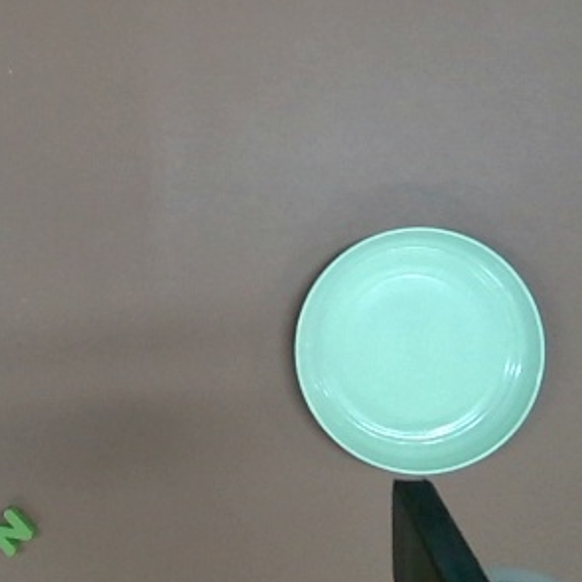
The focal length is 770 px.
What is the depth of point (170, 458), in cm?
64.3
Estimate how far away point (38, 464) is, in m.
0.65
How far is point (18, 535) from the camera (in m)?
0.64
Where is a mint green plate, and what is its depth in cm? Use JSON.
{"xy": [421, 344], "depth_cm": 62.9}
